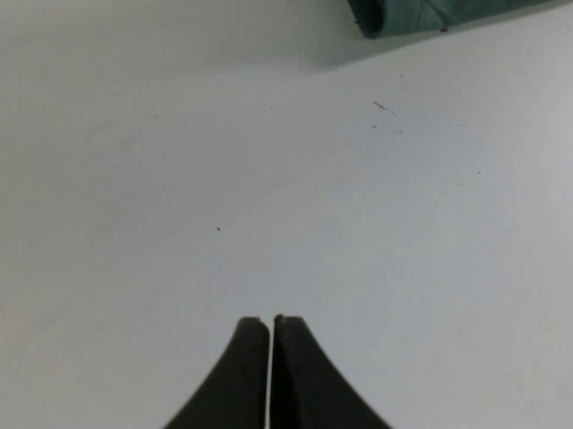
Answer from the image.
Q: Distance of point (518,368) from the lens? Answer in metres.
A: I'd estimate 0.280m.
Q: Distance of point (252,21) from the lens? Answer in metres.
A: I'd estimate 0.323m.
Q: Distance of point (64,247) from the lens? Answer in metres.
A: I'd estimate 0.283m.
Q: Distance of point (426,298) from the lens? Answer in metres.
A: I'd estimate 0.287m.
